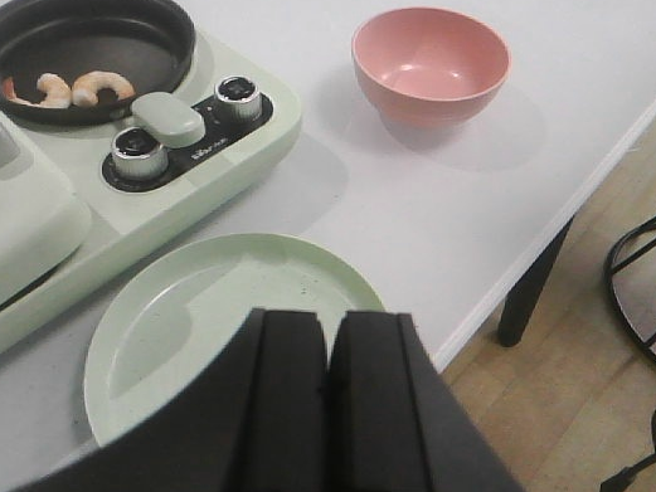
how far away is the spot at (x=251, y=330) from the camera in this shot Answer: About 10.6 cm.
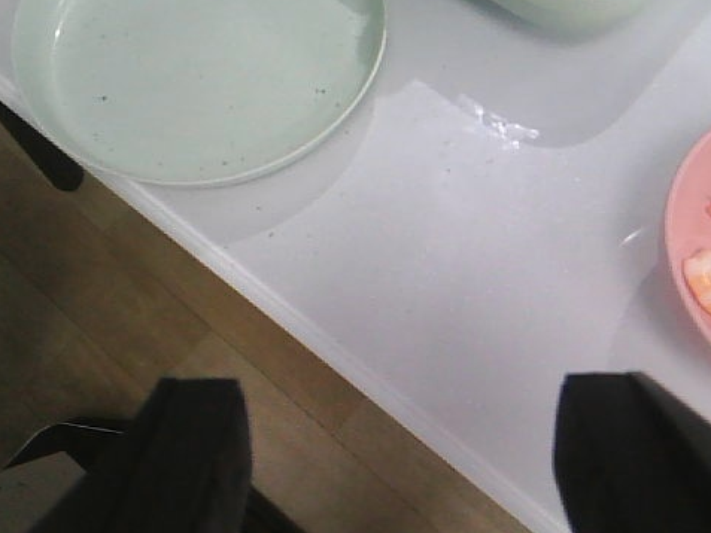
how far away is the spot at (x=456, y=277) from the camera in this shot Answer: About 34.0 cm.
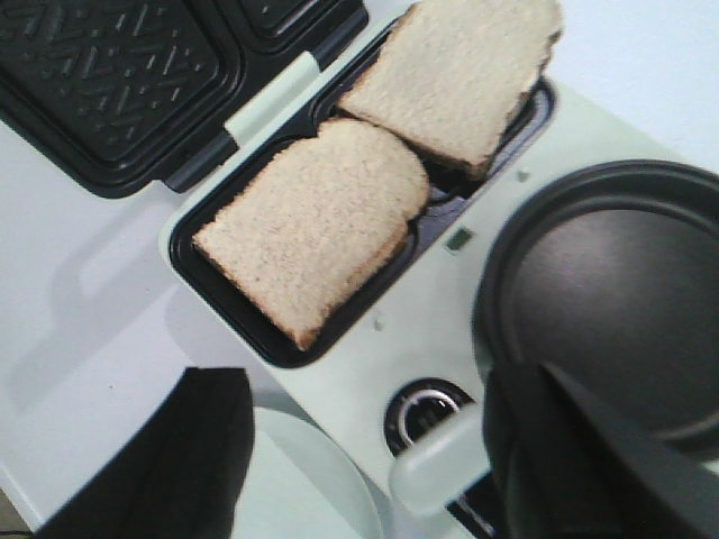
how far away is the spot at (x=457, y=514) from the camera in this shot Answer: About 28.1 cm.
